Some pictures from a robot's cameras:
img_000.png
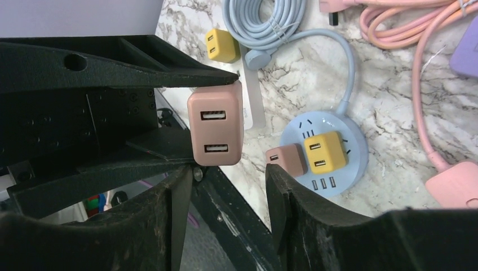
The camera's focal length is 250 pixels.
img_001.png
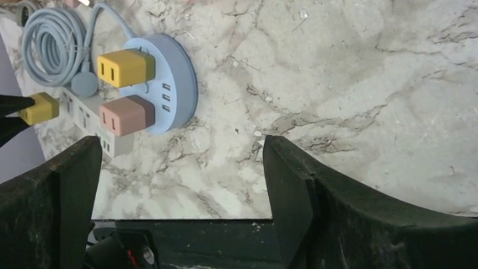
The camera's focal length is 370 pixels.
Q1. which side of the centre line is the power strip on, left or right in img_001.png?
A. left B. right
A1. A.

